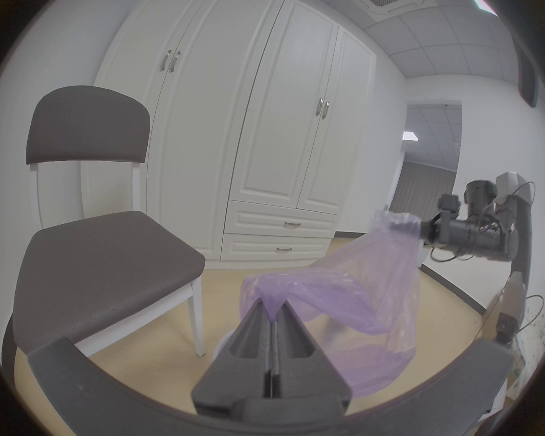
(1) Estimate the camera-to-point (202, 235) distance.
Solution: 0.759 m.
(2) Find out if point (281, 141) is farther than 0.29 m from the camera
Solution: Yes.
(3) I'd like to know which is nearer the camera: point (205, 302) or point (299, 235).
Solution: Point (205, 302).
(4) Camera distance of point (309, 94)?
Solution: 0.671 m.
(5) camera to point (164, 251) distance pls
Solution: 0.265 m.
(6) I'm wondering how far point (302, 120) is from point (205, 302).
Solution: 1.035 m.
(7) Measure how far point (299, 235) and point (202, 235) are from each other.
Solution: 0.586 m.
